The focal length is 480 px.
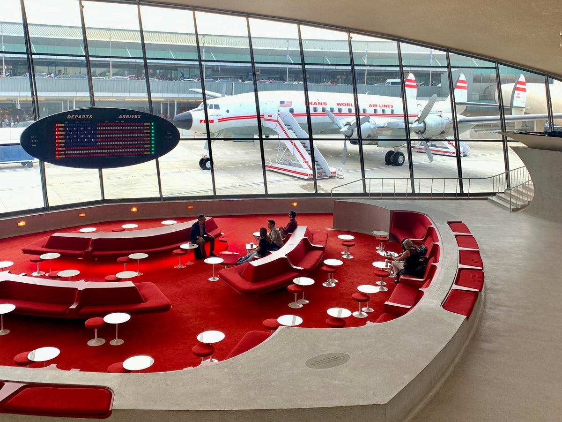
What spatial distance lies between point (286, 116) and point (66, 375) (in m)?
13.8

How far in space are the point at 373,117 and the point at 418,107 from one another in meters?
1.83

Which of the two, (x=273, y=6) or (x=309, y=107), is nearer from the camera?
(x=273, y=6)

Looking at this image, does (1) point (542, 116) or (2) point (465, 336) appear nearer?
(2) point (465, 336)

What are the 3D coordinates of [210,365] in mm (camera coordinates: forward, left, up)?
(4398, 645, -1426)

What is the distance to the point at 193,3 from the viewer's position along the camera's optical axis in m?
13.4

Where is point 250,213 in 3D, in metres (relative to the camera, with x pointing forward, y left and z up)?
(14.89, 0.94, -0.07)

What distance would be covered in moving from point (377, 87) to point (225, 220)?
6893 mm

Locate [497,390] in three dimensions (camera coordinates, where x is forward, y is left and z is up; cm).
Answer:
(457, -207, -172)

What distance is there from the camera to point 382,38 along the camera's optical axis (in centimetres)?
1526

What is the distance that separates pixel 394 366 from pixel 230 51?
11.9 meters

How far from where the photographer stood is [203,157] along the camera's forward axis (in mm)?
16234

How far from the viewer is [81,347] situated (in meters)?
6.73

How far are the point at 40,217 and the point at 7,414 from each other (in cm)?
983

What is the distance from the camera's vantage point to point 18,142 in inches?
490

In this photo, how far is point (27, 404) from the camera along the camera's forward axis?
3.81 m

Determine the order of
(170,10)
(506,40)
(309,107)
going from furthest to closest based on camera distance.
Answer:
(309,107)
(170,10)
(506,40)

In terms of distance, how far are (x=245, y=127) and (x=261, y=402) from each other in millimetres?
14304

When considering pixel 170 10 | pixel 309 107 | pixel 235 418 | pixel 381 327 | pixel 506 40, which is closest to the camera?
pixel 235 418

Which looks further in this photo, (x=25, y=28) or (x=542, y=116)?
(x=542, y=116)

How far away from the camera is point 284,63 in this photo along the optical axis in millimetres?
14516

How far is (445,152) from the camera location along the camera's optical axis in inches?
633

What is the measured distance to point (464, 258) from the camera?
784 centimetres
